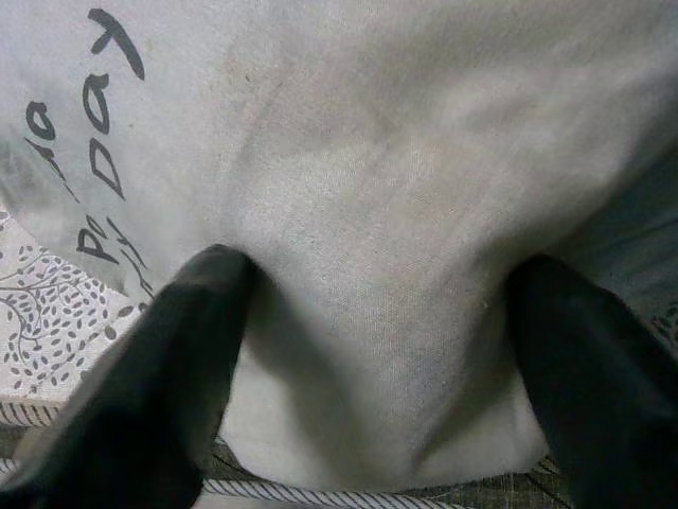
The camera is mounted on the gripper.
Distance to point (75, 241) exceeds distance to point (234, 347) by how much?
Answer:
about 115 mm
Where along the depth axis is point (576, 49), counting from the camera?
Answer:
about 62 mm
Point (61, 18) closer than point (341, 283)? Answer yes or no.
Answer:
no
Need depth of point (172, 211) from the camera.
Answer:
about 105 mm
